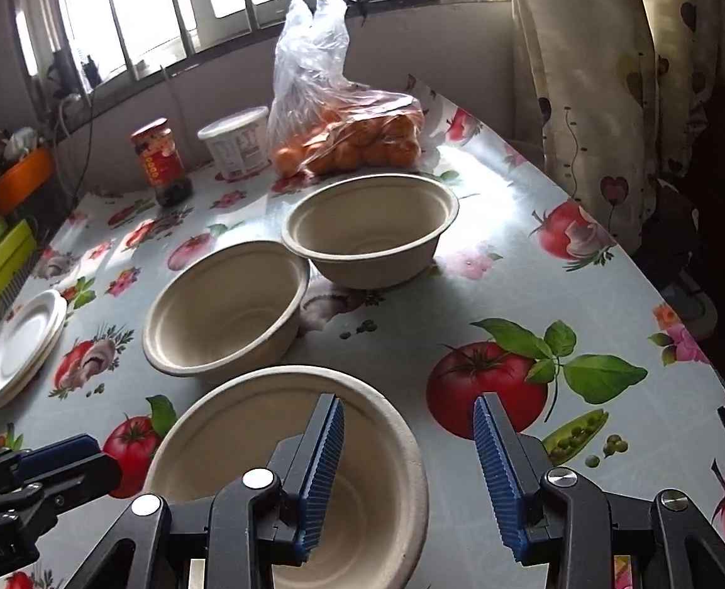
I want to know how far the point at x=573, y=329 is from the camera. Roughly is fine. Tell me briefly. Somewhere near 219 mm.
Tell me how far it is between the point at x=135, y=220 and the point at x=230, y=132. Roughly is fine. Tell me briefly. Roughly 231 mm in a straight line.
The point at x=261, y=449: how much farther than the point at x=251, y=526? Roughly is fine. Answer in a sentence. I'd say 121 mm.
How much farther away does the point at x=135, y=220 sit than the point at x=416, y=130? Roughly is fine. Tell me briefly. 124 mm, approximately.
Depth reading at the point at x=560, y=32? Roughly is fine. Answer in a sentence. I'd say 378 mm.
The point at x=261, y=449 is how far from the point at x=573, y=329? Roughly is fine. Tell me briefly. About 199 mm.
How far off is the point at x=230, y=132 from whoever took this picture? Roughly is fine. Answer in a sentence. The point at x=230, y=132 sits about 507 mm away.
